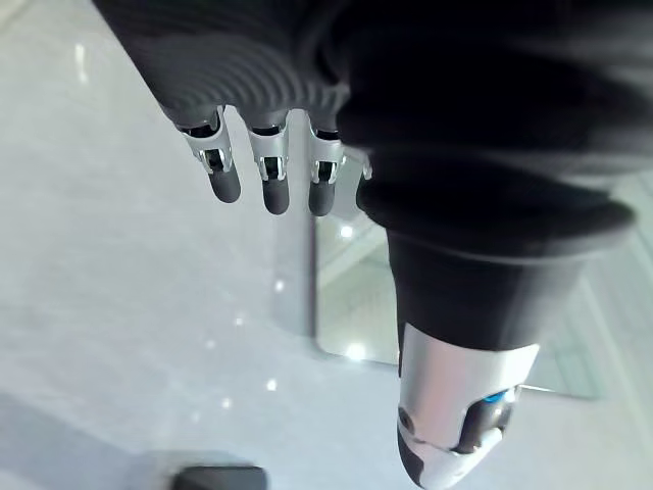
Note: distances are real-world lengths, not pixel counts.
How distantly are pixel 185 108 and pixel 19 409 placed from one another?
0.542ft

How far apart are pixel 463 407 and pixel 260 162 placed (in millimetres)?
130

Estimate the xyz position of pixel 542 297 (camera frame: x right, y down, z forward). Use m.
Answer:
(0.038, 0.008, 0.056)

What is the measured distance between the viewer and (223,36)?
0.194ft

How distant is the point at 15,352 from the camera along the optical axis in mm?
149

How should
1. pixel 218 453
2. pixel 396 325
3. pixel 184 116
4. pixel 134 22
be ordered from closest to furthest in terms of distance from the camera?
pixel 134 22
pixel 184 116
pixel 218 453
pixel 396 325

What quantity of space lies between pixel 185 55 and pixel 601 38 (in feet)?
0.23

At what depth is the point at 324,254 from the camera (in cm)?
29.0

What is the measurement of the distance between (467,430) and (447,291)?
0.129ft

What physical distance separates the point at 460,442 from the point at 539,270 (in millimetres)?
50

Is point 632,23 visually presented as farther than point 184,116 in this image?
No

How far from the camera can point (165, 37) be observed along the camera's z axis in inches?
2.37

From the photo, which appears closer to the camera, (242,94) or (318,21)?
(318,21)

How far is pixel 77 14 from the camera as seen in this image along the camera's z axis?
25.5cm

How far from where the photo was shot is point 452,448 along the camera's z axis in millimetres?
78

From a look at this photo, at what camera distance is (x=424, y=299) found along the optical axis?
0.211 feet

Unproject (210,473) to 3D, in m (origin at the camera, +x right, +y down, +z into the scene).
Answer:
(-0.068, 0.121, 0.170)

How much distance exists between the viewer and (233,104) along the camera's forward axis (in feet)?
0.26

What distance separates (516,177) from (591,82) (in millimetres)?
14

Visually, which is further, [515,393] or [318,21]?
[515,393]

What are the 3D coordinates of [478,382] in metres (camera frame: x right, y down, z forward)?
(0.032, 0.028, 0.068)

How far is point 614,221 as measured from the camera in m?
0.05

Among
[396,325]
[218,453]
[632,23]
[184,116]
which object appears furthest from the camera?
[396,325]
